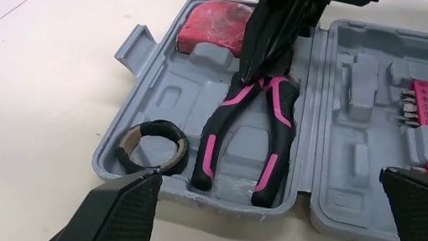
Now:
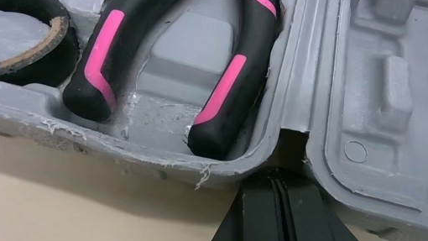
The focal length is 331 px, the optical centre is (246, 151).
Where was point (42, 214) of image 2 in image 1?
[166, 229]
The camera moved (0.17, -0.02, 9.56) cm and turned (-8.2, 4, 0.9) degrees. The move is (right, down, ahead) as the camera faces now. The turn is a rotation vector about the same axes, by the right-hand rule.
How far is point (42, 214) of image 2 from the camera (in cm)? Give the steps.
Match in image 1: (166, 229)
Lens distortion: small
Corrected for the turn = (166, 229) rotated by (8.2, -4, -0.9) degrees = (144, 183)
Shift in x = 144 - 42 = 102 px
Pixels from centre = 144 - 246 = -102 px
Depth = (focal length * move right - pixels from centre * move ahead) / shift = (331 * 0.17 - (-102) * 9.56) / 102 = (56.27 - (-975.12)) / 102 = 1031.39 / 102 = 10.1 cm
